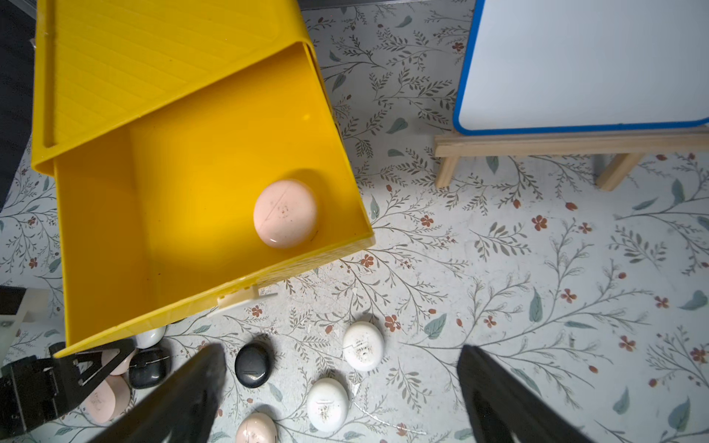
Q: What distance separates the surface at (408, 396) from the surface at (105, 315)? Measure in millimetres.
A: 295
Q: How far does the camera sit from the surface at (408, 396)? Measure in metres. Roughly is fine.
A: 0.29
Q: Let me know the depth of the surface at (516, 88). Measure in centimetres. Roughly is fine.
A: 21
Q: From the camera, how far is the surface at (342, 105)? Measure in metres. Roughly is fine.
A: 0.38
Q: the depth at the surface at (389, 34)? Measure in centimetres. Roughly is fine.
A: 39
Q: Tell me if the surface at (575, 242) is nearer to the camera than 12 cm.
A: No
